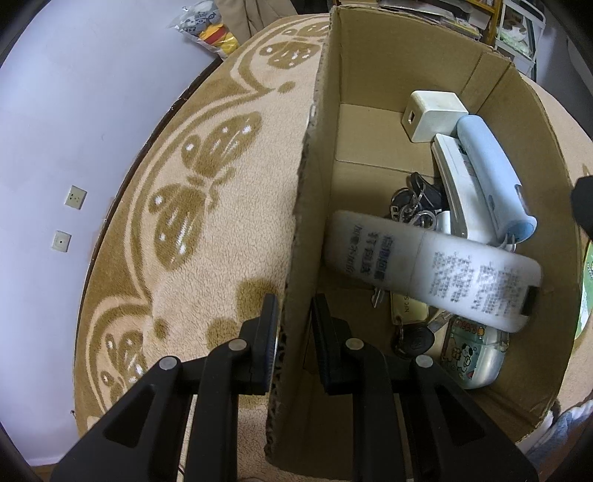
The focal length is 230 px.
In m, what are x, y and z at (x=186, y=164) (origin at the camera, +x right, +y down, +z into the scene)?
(-0.128, -0.094, 0.241)

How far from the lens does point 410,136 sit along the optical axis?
0.162 metres

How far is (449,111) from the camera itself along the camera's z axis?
12.3 centimetres

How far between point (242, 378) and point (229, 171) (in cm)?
19.8

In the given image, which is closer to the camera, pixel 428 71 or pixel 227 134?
pixel 428 71

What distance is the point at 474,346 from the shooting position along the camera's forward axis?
98mm

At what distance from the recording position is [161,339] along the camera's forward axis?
7.53 inches

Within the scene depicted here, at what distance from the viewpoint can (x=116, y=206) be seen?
818 mm

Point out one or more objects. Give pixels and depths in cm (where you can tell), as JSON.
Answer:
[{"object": "blanket", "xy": [222, 222], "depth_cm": 20.3}, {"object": "white bottle", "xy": [430, 274], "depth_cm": 10.5}, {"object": "keys", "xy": [414, 207], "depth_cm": 14.8}, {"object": "cardboard box", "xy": [519, 111]}]

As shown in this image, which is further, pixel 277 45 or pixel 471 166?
pixel 277 45

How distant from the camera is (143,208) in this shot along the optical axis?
24.6cm

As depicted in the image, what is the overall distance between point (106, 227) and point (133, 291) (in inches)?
35.25

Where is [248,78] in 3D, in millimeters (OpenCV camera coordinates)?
(-64, -232, 258)

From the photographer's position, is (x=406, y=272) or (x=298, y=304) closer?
(x=298, y=304)

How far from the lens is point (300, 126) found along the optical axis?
8.11 inches

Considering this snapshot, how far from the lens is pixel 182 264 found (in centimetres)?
20.7

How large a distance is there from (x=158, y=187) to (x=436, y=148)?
303 millimetres

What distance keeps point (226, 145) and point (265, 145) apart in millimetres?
52
